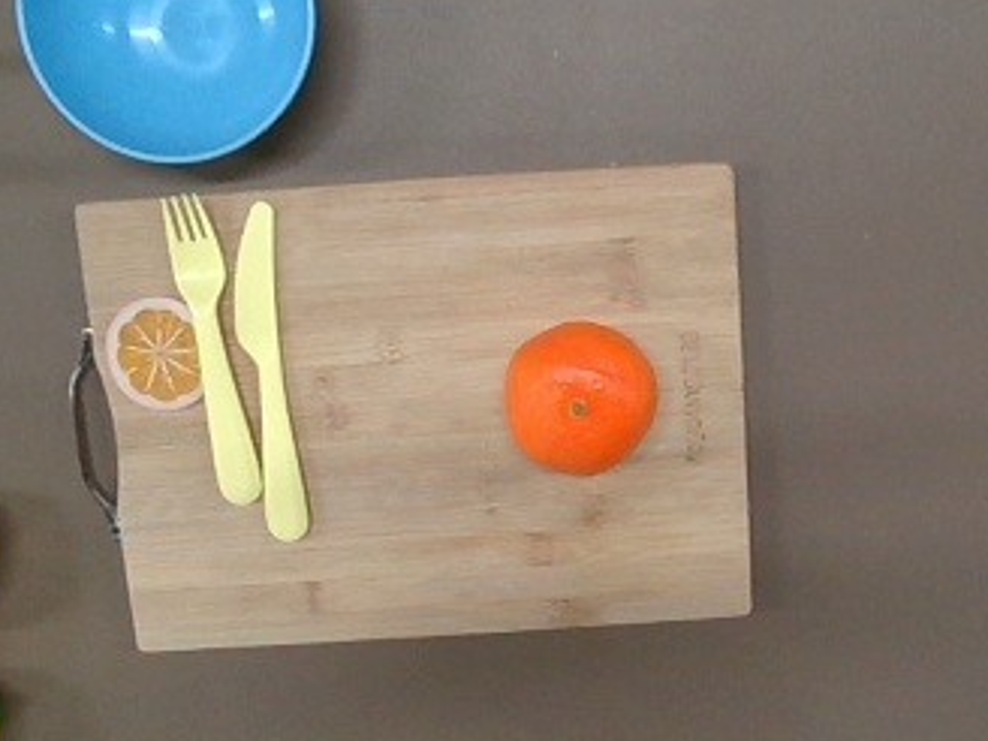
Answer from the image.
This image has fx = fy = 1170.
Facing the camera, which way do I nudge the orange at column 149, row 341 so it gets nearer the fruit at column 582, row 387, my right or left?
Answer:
left
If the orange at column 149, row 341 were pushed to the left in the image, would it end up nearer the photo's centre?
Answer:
no
